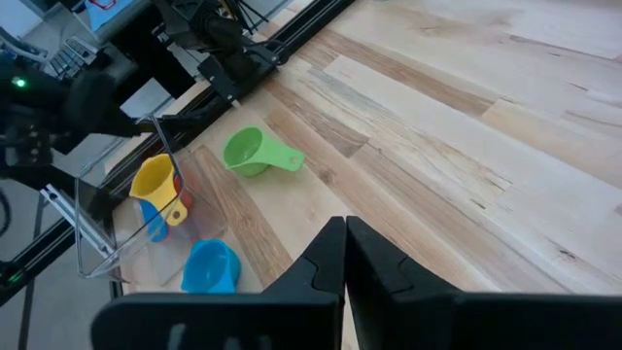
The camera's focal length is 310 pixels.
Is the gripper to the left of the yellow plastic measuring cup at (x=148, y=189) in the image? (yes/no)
No
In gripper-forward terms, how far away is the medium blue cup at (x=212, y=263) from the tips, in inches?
9.2
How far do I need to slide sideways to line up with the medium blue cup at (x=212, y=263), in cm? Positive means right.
-14.1
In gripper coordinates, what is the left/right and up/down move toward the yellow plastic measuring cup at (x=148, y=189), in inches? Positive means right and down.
[-10.5, 5.0]
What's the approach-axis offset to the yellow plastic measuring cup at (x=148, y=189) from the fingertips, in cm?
33.9
